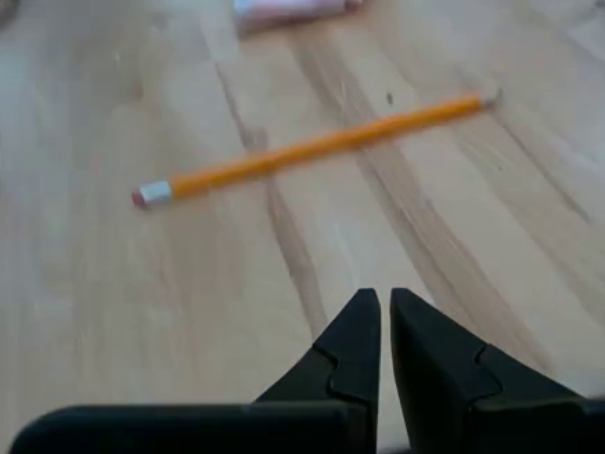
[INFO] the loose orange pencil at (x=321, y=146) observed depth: 22 centimetres
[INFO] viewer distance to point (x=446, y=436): 7 centimetres
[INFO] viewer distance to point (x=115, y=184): 24 centimetres
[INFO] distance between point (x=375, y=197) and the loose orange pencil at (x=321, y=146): 4 centimetres
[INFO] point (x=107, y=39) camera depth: 33 centimetres
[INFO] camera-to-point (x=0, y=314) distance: 21 centimetres
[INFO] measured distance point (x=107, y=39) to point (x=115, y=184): 15 centimetres
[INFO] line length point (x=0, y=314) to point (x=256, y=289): 12 centimetres
